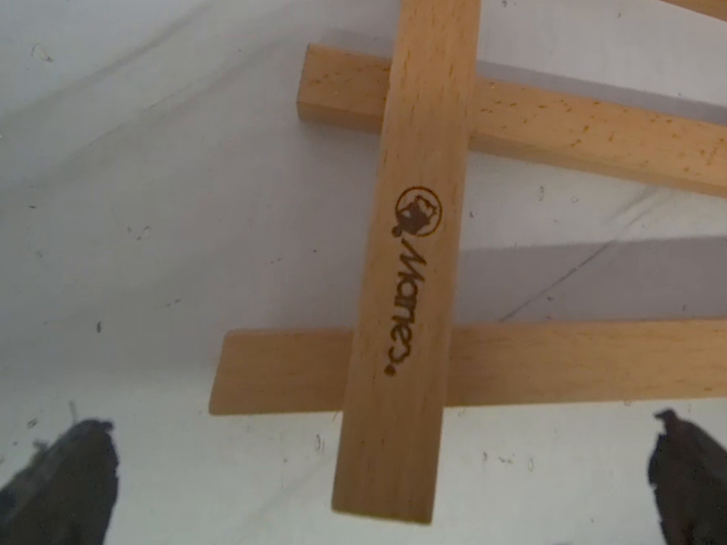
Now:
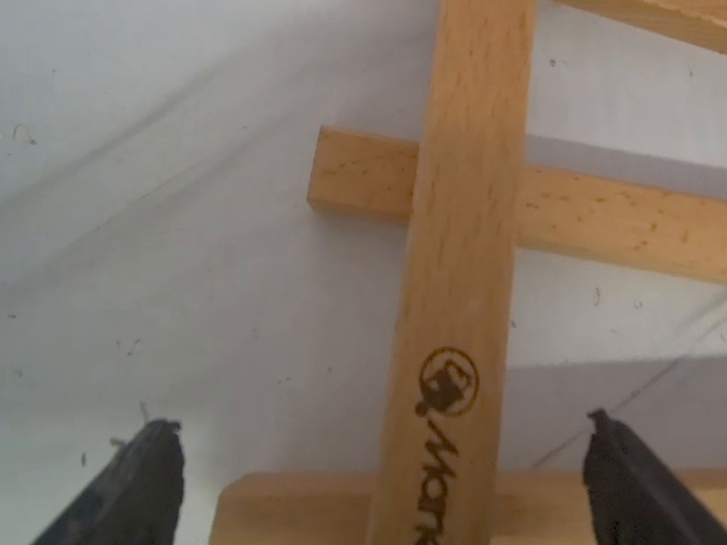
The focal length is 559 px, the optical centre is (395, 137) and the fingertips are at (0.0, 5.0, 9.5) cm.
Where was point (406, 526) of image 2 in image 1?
[385, 318]
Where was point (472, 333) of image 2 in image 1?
[436, 178]
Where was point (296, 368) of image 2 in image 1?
[285, 249]
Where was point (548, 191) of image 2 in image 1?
[500, 99]
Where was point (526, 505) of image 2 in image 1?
[482, 337]
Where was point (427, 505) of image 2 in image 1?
[401, 301]
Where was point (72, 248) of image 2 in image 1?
[86, 150]
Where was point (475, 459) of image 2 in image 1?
[439, 270]
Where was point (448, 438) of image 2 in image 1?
[418, 252]
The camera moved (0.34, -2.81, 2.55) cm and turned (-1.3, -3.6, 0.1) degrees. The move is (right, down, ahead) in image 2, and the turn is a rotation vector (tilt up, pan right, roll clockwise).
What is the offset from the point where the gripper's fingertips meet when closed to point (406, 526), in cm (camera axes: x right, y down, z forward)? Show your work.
Same point in image 1: (385, 318)
Lens distortion: small
Without the rotation = (385, 318) rotated by (1.3, 3.6, -0.1) degrees = (420, 304)
Disparity in y = 304 − 526 = -222 px
Pixels from centre = 304 − 137 = 167 px
Depth = (focal length × move down − pixels from centre × move ahead) ÷ disparity = (559 × (-2.81) − 167 × 2.55) ÷ (-222) = (-1570.79 − 425.85) ÷ (-222) = -1996.64 ÷ (-222) = 9.0 cm
Right of the camera ≈ 0.2 cm
Down from the camera ≈ 5.9 cm
From the fingertips = (right, down, depth) − fingertips = (0.2, 5.9, 9.0) − (0.0, 5.0, 9.5) = (0.2, 0.9, -0.5) cm
Is that point where the fingertips would close? yes
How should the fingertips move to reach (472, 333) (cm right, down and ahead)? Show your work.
Same point in image 1: (436, 178)
Lens distortion: small
Without the rotation = (436, 178) rotated by (1.3, 3.6, -0.1) degrees = (472, 165)
Disparity in y = 165 − 333 = -168 px
Pixels from centre = 165 − 137 = 28 px
Depth = (focal length × move down − pixels from centre × move ahead) ÷ disparity = (559 × (-2.81) − 28 × 2.55) ÷ (-168) = (-1570.79 − 71.4) ÷ (-168) = -1642.19 ÷ (-168) = 9.8 cm
Right of the camera ≈ 1.3 cm
Down from the camera ≈ 3.2 cm
From the fingertips = (right, down, depth) − fingertips = (1.3, 3.2, 9.8) − (0.0, 5.0, 9.5) = (1.3, -1.8, 0.3) cm
Is that point where the fingertips would close? maybe
